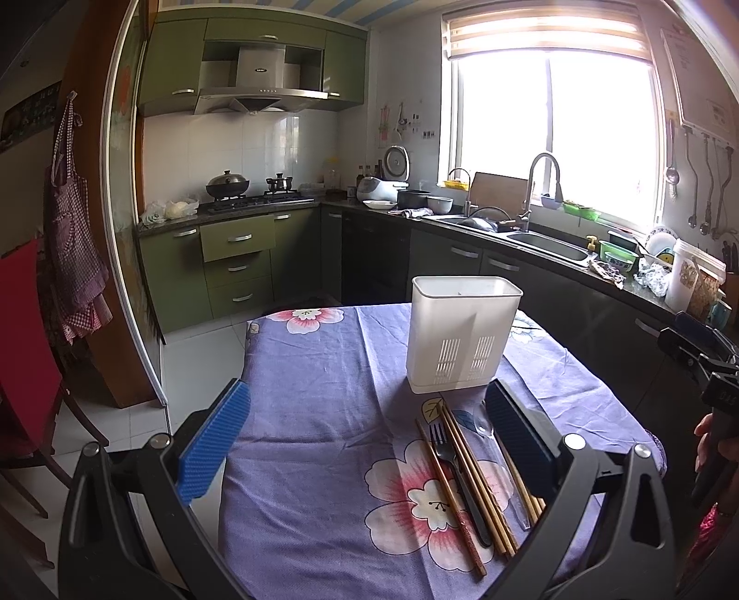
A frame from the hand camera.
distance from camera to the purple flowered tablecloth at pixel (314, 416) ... 1.2 feet
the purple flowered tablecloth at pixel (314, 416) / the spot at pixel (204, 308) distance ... 5.6 feet
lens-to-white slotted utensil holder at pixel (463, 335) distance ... 1.2 feet
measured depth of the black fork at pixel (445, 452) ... 1.0 feet
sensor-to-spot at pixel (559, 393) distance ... 1.2 feet
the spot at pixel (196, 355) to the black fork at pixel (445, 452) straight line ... 5.7 feet
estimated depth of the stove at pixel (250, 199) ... 6.4 feet
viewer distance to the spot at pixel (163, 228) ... 4.4 feet
